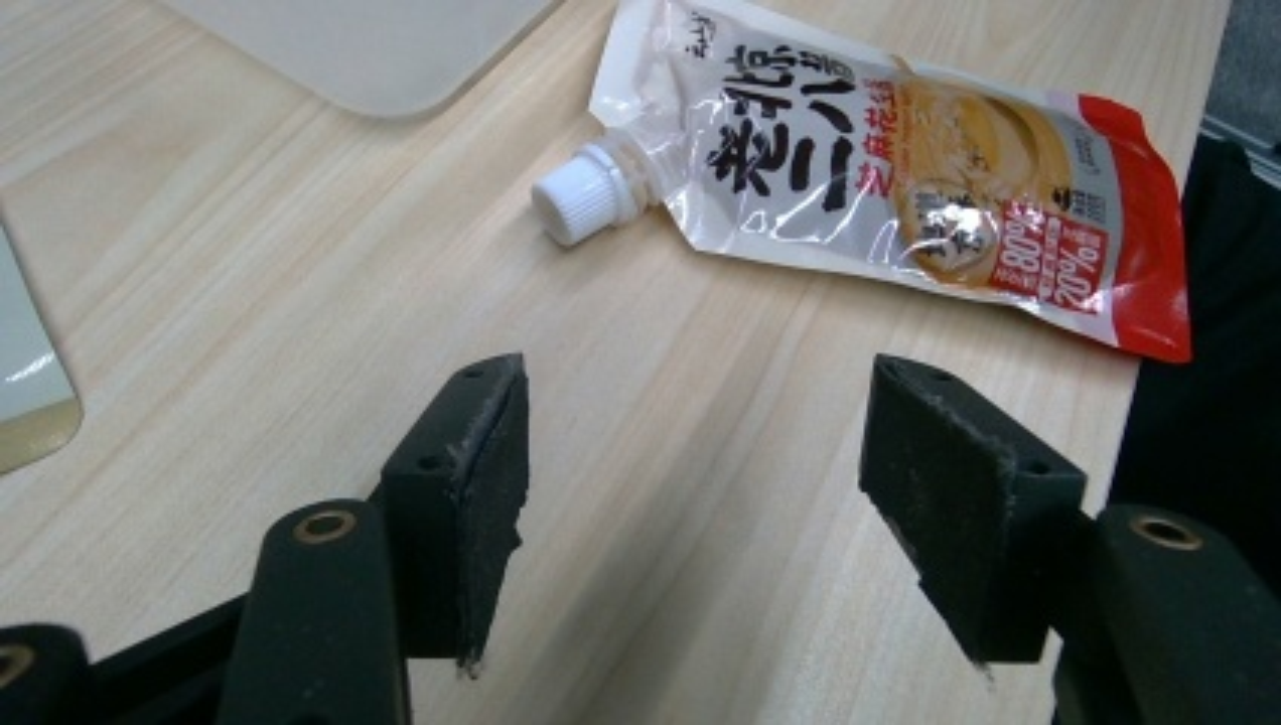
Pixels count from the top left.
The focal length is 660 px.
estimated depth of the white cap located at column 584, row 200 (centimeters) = 15.5
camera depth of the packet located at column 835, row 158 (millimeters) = 164
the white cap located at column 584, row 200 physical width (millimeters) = 21
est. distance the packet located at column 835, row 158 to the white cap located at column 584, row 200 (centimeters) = 6.4
